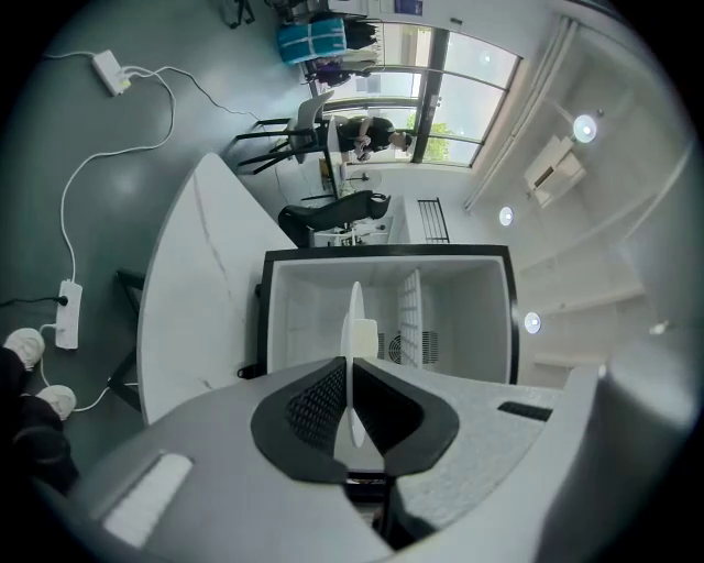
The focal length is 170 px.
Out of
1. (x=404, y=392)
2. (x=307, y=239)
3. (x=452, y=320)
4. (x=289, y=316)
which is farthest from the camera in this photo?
(x=307, y=239)

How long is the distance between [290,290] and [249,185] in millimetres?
1445

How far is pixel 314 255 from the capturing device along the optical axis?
26.6 cm

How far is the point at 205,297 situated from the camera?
0.176m

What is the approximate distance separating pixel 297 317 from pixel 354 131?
196.0 cm

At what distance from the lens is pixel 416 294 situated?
28.3 cm

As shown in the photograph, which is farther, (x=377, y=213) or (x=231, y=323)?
(x=377, y=213)

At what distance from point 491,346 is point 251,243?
497 millimetres

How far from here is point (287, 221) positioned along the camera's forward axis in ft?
3.628

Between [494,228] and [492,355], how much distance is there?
5919 millimetres

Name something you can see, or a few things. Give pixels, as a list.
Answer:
- white panel (356, 329)

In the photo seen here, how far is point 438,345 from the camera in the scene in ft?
1.331

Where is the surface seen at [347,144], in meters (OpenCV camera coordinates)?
(-0.046, -1.462, 1.533)

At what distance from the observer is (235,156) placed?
0.988 meters

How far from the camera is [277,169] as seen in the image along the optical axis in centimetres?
163.1

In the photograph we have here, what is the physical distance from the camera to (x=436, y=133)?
9.201 feet

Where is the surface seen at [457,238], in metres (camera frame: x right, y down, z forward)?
(3.071, -1.160, 4.295)

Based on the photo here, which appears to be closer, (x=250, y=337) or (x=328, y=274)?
(x=250, y=337)
